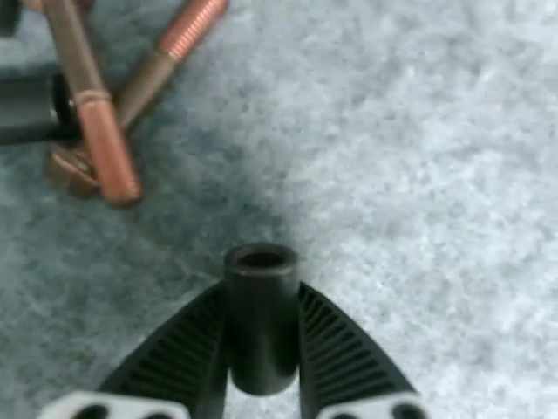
1. What's the distance from my viewpoint to pixel (242, 178)?
5 in
2. What's the distance from my viewpoint to the black sleeve near (260, 336)?
4 in
3. What's the distance from my viewpoint to pixel (27, 96)?
4 in
4. What's the distance from my viewpoint to pixel (490, 400)?
5 in
5. What's the distance from my viewpoint to pixel (486, 77)?
5 in
